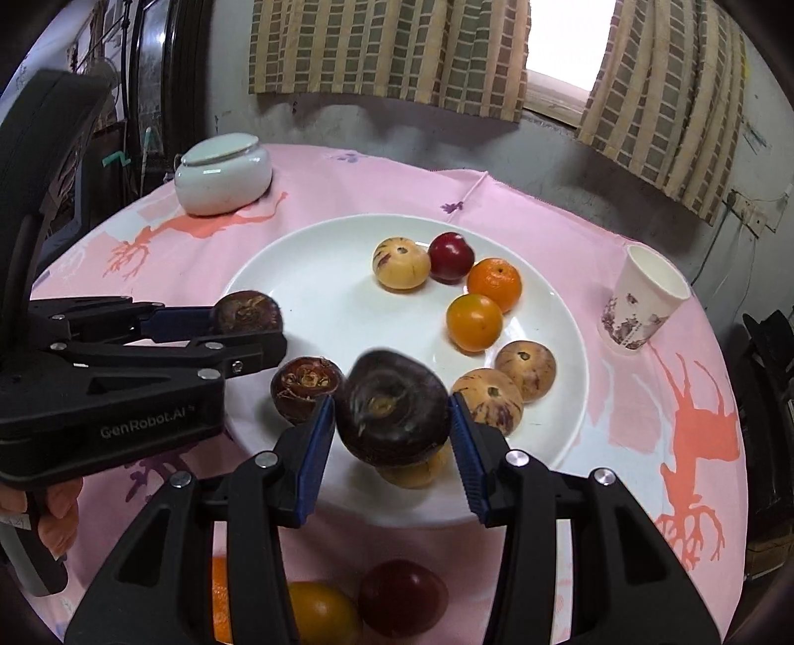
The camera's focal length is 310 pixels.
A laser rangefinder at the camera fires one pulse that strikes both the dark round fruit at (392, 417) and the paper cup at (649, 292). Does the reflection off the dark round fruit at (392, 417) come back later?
no

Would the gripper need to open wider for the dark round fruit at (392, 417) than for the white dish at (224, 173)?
no

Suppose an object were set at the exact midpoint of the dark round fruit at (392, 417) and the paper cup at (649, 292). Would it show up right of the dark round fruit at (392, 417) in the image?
yes

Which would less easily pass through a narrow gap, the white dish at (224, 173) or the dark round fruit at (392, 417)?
the white dish

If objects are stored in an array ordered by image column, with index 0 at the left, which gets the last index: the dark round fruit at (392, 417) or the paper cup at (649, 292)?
the paper cup

